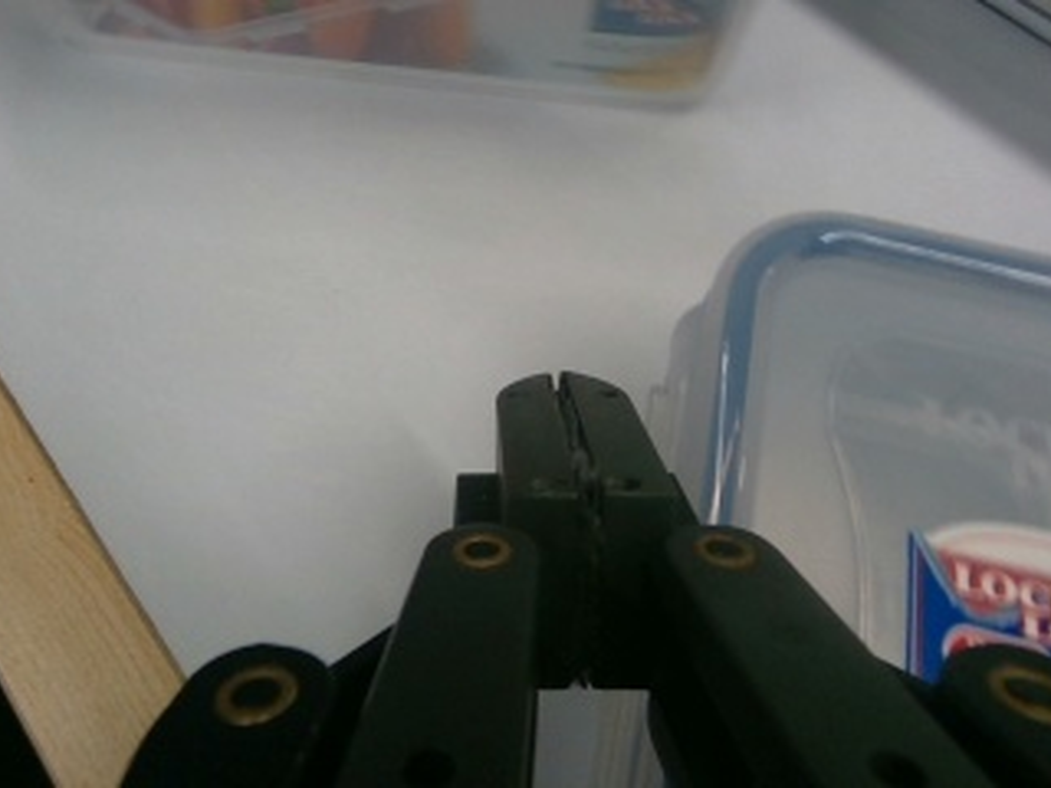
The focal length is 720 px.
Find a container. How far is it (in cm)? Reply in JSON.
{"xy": [576, 47], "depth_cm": 19.4}
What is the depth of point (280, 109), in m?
0.181
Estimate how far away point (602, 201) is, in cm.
17.4
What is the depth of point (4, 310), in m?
0.155
